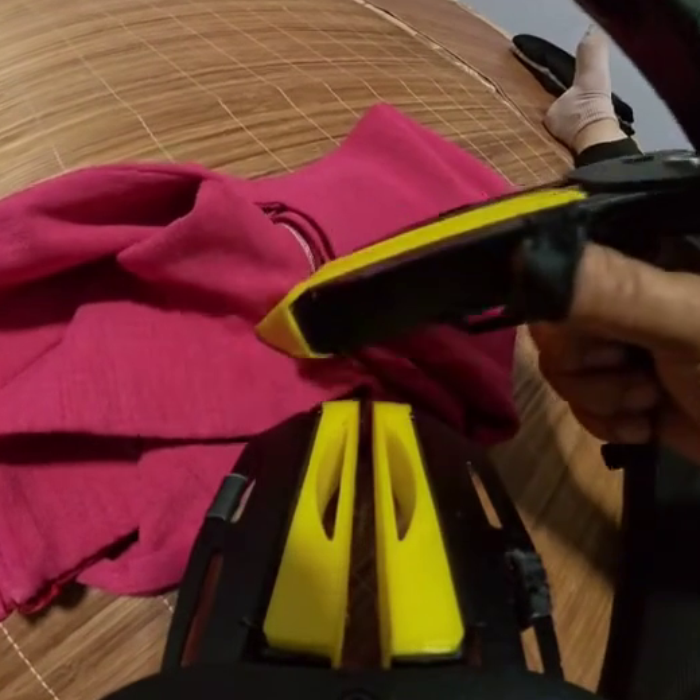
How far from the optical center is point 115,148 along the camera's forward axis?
0.266 meters

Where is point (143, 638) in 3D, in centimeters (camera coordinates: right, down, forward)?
(-10.3, 13.5, 13.2)

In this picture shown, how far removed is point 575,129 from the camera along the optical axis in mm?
627

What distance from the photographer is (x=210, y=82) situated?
352mm

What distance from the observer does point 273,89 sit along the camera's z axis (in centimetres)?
37.9

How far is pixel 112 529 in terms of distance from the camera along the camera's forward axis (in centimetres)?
14.1

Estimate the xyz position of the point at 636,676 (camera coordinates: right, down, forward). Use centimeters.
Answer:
(24.5, 26.0, 18.1)

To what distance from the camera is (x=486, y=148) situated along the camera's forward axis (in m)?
0.483

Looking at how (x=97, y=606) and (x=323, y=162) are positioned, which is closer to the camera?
(x=97, y=606)

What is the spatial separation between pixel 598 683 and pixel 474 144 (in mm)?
636

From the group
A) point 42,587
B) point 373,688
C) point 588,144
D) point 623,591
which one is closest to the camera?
point 373,688

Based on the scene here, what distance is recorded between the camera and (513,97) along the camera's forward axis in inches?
26.64

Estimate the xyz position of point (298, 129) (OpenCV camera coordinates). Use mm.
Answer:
(-52, -223, 353)

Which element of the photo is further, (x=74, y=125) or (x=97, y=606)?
(x=74, y=125)

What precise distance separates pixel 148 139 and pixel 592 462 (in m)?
0.490

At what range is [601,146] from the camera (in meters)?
0.551

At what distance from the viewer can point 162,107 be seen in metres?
0.309

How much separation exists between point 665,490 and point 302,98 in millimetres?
549

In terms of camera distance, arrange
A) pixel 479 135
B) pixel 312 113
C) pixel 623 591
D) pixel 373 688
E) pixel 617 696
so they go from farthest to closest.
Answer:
pixel 479 135, pixel 312 113, pixel 623 591, pixel 617 696, pixel 373 688

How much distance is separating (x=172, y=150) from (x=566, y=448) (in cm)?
42.2

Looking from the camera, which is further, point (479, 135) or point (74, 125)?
point (479, 135)

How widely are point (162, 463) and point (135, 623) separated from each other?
0.083 m

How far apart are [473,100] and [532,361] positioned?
0.506 m
